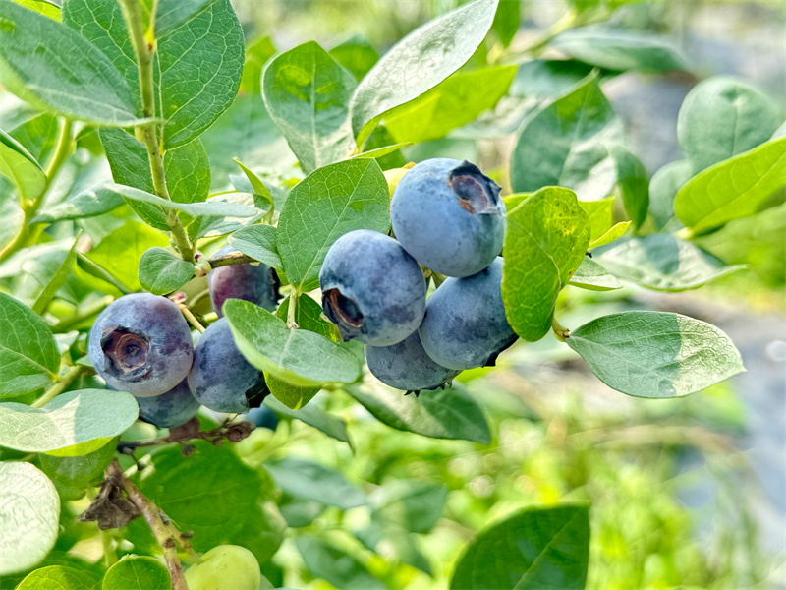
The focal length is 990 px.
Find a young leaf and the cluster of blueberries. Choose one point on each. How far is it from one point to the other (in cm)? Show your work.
Young leaf: at (656, 353), depth ~ 13.7 cm
Cluster of blueberries: at (351, 300), depth ~ 12.9 cm
Difference in the image plane ~ 4.3 cm
Depth difference = 13.7 - 12.9 = 0.8 cm
Distance = sqrt(difference in the image plane**2 + depth difference**2) = sqrt(4.3**2 + 0.8**2) = 4.4 cm
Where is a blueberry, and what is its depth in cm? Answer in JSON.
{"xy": [449, 216], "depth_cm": 12.7}
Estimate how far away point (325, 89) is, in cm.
17.4
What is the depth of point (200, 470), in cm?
18.4
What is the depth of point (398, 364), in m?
0.142
